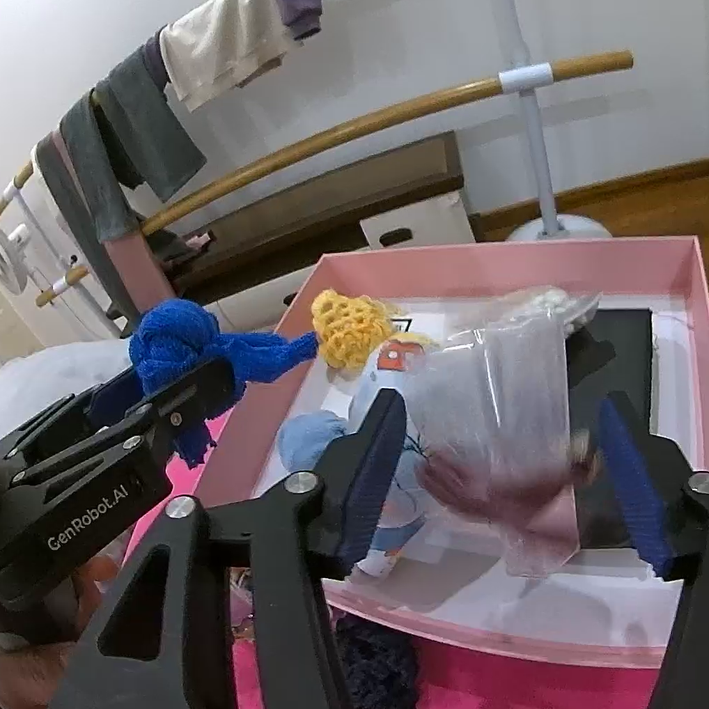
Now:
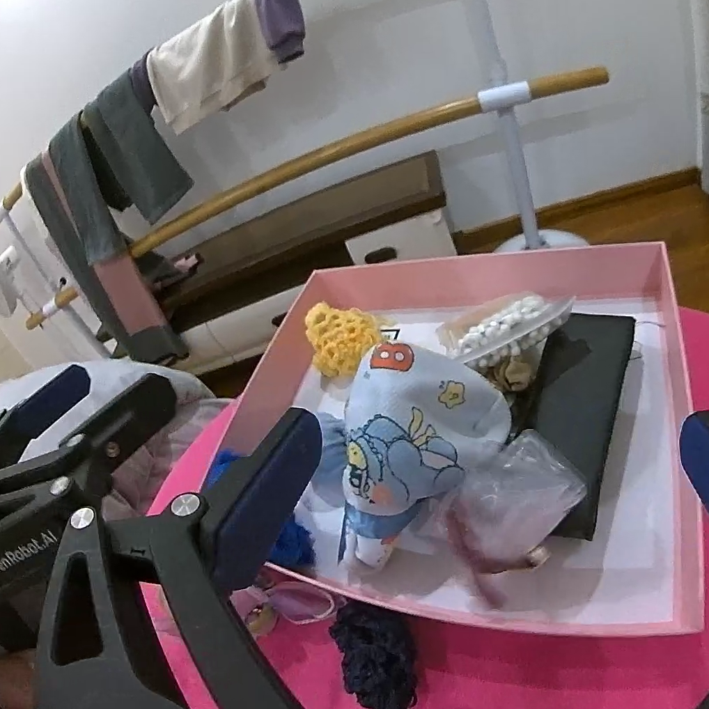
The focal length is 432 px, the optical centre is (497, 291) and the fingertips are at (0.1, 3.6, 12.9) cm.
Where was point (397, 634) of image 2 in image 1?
[400, 650]
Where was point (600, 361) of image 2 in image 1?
[623, 362]
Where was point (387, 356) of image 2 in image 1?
[396, 357]
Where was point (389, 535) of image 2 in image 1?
[393, 547]
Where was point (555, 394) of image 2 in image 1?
[578, 398]
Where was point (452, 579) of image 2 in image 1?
[460, 593]
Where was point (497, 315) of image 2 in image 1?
[518, 310]
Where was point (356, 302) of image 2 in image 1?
[366, 289]
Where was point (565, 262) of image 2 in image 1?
[592, 255]
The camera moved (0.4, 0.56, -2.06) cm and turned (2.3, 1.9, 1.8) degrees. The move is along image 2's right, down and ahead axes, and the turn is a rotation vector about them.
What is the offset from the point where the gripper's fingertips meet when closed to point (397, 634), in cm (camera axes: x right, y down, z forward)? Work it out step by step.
Same point in image 1: (400, 650)
Lens distortion: too large to triangulate
Depth by eye ≈ 15.3 cm
Right of the camera ≈ -4.8 cm
Down from the camera ≈ 16.4 cm
From the fingertips = (right, down, depth) - fingertips = (-4.8, 16.4, 15.3) - (0.1, 3.6, 12.9) = (-4.9, 12.8, 2.4) cm
Between the fingers? no
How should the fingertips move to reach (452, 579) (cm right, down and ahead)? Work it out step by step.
Same point in image 1: (460, 593)
Lens distortion: too large to triangulate
Depth by eye ≈ 19.0 cm
Right of the camera ≈ -2.4 cm
Down from the camera ≈ 15.3 cm
From the fingertips = (right, down, depth) - fingertips = (-2.4, 15.3, 19.0) - (0.1, 3.6, 12.9) = (-2.5, 11.7, 6.1) cm
Between the fingers? no
